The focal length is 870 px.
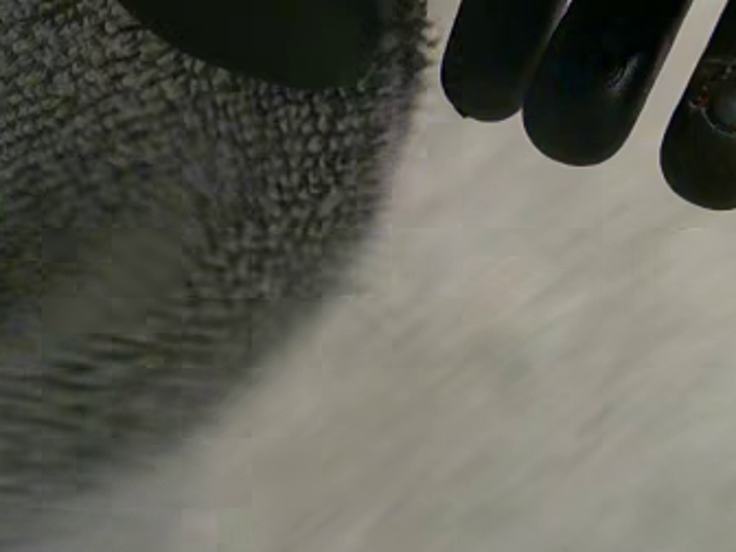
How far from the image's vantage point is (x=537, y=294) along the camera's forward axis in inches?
23.43

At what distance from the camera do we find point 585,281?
0.599 meters

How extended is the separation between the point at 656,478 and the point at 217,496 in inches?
11.29

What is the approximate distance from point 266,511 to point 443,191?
0.776ft

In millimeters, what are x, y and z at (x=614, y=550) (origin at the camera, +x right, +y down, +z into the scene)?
(163, 180, 574)

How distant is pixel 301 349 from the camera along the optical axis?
22.66 inches

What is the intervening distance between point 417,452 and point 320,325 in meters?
0.103

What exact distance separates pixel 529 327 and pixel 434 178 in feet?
0.399

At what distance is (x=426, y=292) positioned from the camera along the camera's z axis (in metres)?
0.588

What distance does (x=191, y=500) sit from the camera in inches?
21.94

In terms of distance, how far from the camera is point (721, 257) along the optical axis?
2.002 ft

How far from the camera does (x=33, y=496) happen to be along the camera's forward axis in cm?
55.1

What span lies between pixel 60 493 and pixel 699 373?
0.423 m

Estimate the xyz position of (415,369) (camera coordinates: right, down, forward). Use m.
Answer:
(0.032, 0.061, 0.580)

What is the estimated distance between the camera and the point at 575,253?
0.601m

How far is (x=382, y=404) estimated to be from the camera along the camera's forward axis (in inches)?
22.64

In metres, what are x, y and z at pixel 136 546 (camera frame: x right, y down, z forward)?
(-0.137, 0.160, 0.551)

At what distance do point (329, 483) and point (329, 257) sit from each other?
0.472 ft
